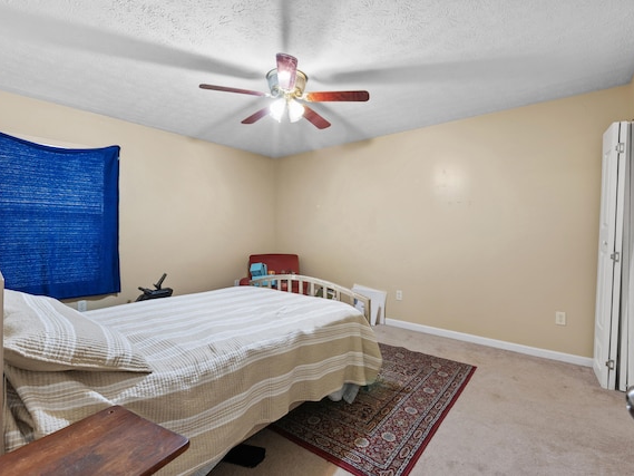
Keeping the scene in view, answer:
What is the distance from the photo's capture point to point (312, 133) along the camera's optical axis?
3.75 metres

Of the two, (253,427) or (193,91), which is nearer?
(253,427)

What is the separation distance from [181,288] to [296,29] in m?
3.12

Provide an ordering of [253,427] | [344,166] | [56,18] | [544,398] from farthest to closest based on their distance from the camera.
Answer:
[344,166], [544,398], [56,18], [253,427]

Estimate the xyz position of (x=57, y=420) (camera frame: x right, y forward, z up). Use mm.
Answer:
(-757, 919, -533)

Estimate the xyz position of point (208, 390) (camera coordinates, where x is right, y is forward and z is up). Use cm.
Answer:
(-45, 129, -63)

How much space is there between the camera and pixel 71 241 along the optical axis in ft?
9.82

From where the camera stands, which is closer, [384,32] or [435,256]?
[384,32]

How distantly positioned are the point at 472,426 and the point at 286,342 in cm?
124

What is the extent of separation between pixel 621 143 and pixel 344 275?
9.75 ft

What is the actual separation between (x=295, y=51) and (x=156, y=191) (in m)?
2.38

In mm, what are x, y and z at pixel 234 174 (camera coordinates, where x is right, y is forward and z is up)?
(-1155, 4372, 891)

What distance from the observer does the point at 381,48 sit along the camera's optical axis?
2.00 meters

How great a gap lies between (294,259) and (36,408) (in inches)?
143

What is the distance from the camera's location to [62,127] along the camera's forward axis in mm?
2957

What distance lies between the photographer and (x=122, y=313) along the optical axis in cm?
199

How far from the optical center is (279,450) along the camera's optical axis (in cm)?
163

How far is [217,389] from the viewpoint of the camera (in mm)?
1315

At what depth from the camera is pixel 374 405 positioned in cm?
204

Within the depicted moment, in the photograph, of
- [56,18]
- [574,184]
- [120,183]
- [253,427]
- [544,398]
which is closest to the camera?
[253,427]

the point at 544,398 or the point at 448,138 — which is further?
the point at 448,138

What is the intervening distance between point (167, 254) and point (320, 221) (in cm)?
201

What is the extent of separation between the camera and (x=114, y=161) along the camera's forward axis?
3.23 metres
